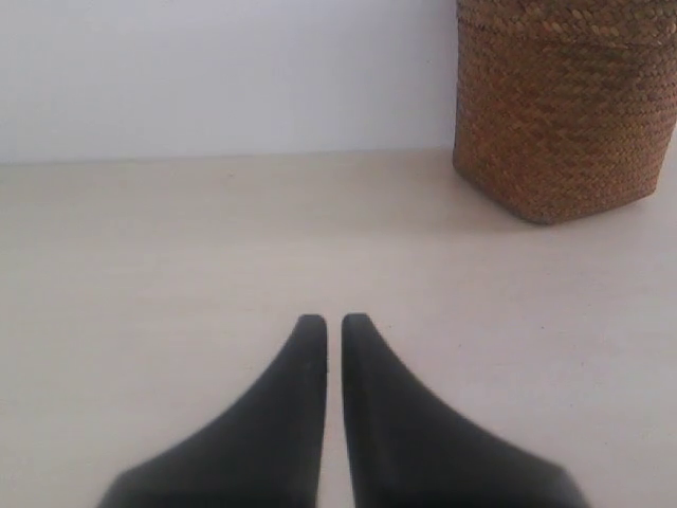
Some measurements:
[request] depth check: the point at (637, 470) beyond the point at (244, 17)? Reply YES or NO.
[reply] NO.
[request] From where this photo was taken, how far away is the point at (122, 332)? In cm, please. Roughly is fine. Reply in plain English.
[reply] The camera is 40 cm from the point at (122, 332).
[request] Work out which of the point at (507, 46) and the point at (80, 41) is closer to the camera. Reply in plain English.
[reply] That's the point at (507, 46).
